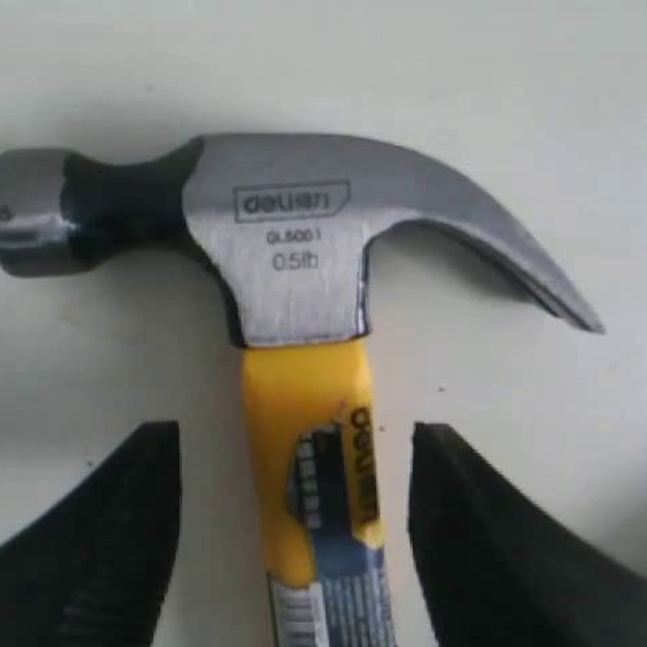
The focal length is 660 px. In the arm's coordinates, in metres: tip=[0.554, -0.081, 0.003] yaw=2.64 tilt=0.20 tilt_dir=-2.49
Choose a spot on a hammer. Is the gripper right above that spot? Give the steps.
Hammer: pixel (312, 268)
Spot straight below the gripper: (303, 468)
Gap right in the picture ≈ 0.001 m
Gap up in the picture ≈ 0.037 m
Picture right, in the arm's axes = (cos(yaw), sin(yaw)) = (cos(2.64), sin(2.64)) = (-0.877, 0.481)
Picture up, in the arm's axes = (-sin(yaw), cos(yaw)) = (-0.481, -0.877)
Move = gap right × picture right + gap up × picture up = 0.001 × (-0.877, 0.481) + 0.037 × (-0.481, -0.877) = (-0.019, -0.032) m
Goal = tip + move = (0.554, -0.081) + (-0.019, -0.032) = (0.535, -0.113) m
Length of the move = √((-0.019)² + (-0.032)²) = 0.037 m
Lined up (within 0.02 m)? 0.037 ≥ 0.02, so no
